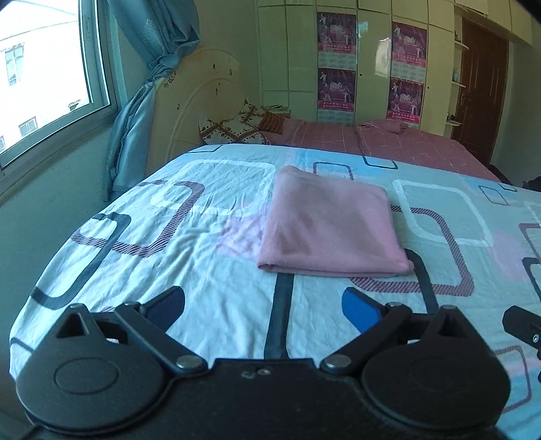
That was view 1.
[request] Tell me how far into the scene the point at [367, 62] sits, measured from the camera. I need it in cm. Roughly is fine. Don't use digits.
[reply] One hundred ninety-six centimetres.
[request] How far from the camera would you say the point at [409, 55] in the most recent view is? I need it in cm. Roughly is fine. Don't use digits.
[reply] One hundred seventy-six centimetres.
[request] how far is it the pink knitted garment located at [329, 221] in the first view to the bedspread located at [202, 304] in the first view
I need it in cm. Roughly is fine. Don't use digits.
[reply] Twenty-five centimetres.
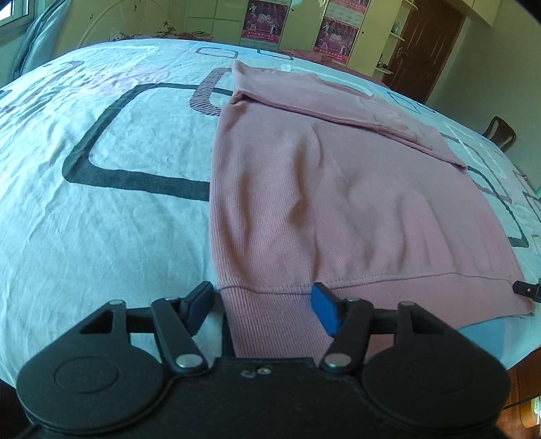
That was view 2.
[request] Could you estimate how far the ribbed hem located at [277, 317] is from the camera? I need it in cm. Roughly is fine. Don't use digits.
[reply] Fourteen centimetres.
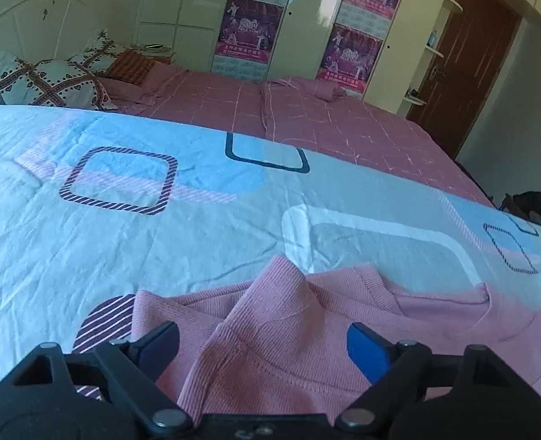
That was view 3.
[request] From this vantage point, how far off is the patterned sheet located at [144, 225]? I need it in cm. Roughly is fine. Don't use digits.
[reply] Twenty-five centimetres.
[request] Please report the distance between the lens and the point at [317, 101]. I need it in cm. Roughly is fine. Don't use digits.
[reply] One hundred fifty-one centimetres.
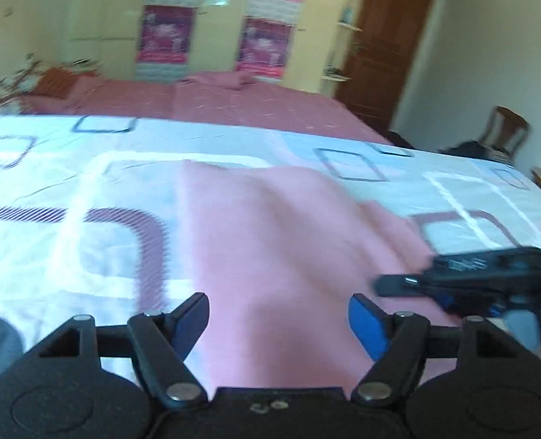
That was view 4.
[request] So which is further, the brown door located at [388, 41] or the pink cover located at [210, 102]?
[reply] The brown door.
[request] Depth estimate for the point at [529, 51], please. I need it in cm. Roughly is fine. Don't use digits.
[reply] One hundred seventy-one centimetres.
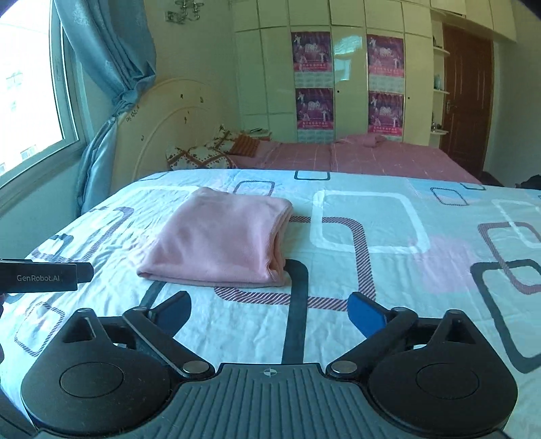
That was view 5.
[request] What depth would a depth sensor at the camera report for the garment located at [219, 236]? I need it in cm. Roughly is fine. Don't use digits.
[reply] Forty-four centimetres.
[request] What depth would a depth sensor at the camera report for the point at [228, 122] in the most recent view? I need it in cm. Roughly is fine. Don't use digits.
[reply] Two hundred sixteen centimetres.
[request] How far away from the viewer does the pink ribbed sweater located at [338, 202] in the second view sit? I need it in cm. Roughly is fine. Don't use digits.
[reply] Twenty-two centimetres.
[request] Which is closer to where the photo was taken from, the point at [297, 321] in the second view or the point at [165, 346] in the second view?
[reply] The point at [165, 346] in the second view.
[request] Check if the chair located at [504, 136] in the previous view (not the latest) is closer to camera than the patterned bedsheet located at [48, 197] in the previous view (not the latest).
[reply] No.
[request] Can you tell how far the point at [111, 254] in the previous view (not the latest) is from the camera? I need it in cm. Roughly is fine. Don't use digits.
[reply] Twenty-six centimetres.
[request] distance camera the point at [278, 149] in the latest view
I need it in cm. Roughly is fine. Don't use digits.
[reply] One hundred ninety-nine centimetres.
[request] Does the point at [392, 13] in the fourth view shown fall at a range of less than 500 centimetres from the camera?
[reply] Yes.
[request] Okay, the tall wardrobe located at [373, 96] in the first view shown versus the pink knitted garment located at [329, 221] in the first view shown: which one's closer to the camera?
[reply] The pink knitted garment.
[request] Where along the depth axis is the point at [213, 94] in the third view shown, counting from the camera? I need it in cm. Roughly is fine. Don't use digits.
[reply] One hundred thirty-nine centimetres.
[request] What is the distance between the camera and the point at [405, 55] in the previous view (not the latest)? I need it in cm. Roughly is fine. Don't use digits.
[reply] Two hundred ninety-five centimetres.
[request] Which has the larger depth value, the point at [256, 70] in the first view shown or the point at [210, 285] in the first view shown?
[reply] The point at [256, 70] in the first view shown.
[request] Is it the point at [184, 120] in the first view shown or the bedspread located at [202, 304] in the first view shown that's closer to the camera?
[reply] The bedspread located at [202, 304] in the first view shown.
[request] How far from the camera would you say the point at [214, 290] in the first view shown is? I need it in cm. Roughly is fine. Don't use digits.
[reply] Thirty-five centimetres.
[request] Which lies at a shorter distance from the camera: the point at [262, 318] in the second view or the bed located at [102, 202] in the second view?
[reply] The point at [262, 318] in the second view.
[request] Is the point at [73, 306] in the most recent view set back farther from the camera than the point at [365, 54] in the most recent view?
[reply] No.
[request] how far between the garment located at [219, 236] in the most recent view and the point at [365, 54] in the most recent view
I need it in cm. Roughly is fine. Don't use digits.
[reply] Two hundred fifty-three centimetres.
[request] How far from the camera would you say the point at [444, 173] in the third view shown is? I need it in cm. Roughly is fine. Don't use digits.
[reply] One hundred twenty-one centimetres.
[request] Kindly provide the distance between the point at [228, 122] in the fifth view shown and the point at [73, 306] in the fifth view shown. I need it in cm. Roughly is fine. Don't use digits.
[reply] Two hundred sixteen centimetres.
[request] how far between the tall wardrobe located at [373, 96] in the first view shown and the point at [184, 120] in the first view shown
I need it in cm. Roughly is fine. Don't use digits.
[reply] Two hundred three centimetres.
